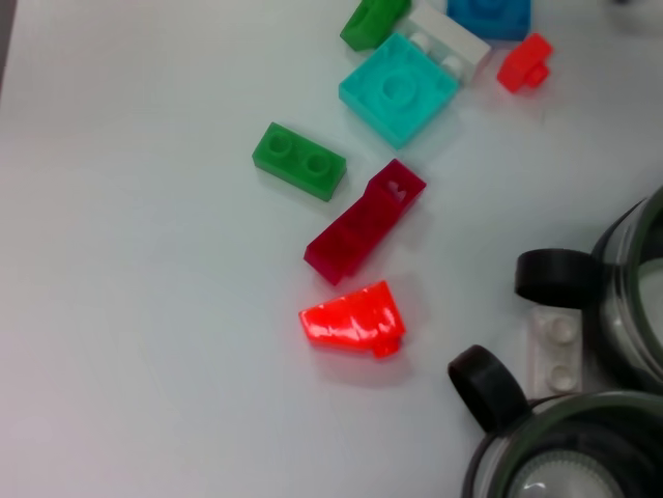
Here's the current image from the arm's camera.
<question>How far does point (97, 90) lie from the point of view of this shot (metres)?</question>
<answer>0.242 m</answer>
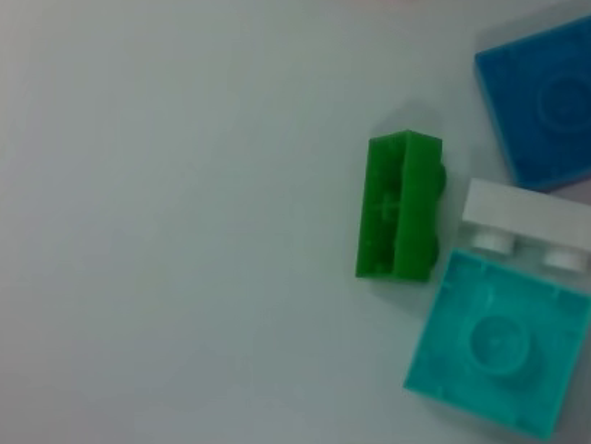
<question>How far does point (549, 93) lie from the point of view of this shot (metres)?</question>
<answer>0.187 m</answer>
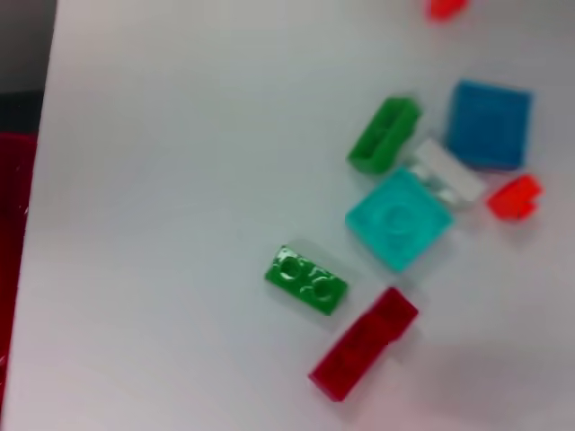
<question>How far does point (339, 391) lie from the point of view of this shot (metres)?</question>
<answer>0.206 m</answer>
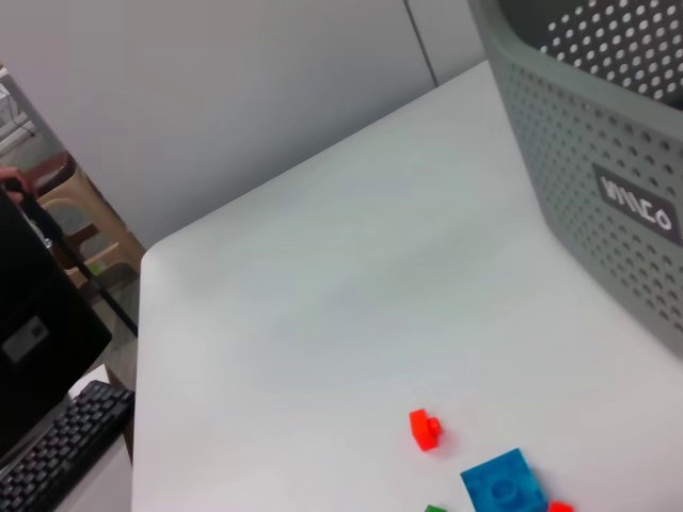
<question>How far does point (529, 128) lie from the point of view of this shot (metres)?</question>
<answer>0.354 m</answer>
